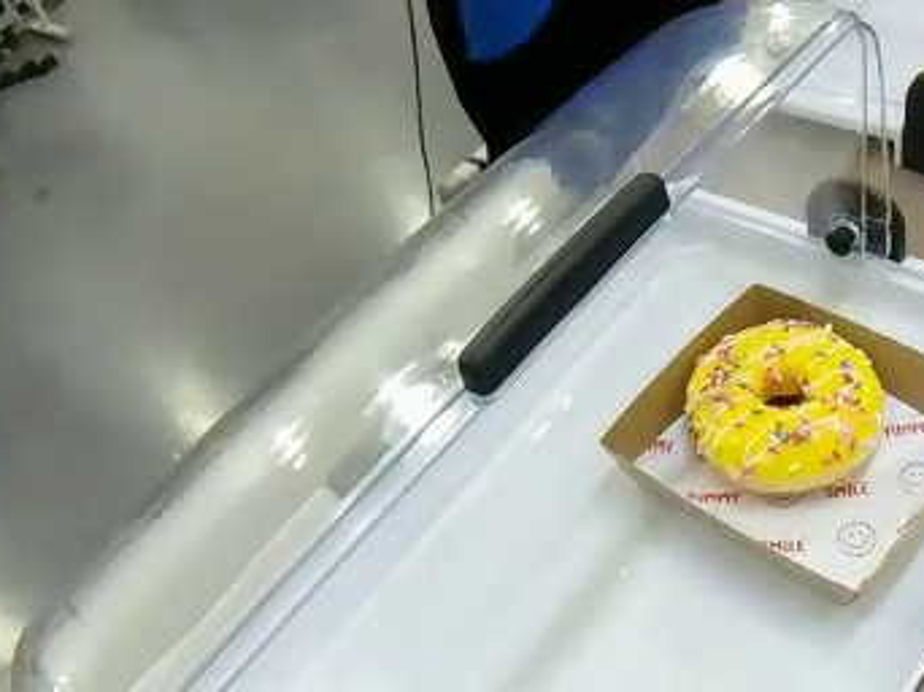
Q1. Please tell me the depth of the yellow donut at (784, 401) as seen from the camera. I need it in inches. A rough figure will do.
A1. 18 in

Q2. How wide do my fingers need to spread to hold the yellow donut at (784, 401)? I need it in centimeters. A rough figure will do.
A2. 9 cm

